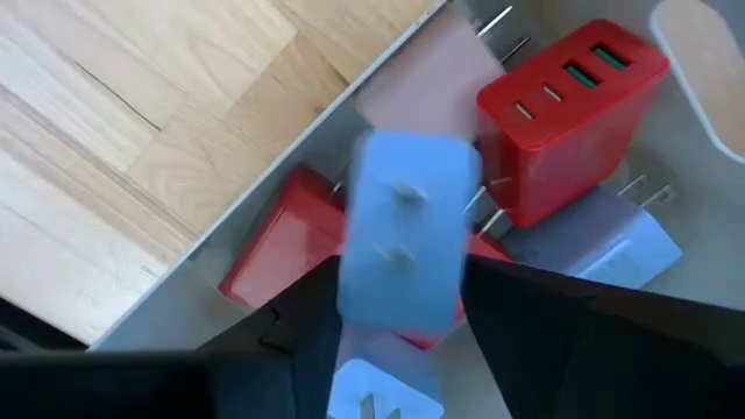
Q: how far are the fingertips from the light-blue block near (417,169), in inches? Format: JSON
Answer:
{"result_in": 1.4}
